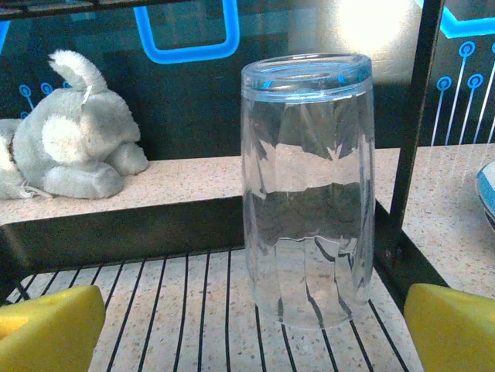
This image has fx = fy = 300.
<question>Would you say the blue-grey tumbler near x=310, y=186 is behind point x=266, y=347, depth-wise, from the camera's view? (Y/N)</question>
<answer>N.</answer>
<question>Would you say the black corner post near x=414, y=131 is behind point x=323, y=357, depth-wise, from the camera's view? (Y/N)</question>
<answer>N.</answer>
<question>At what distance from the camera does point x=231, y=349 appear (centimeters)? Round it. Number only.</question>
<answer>20</answer>
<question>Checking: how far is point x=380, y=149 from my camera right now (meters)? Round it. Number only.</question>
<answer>0.43</answer>
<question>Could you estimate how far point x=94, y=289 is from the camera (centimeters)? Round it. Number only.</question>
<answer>9</answer>
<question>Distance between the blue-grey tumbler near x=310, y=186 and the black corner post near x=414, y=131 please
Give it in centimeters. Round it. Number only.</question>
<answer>6</answer>
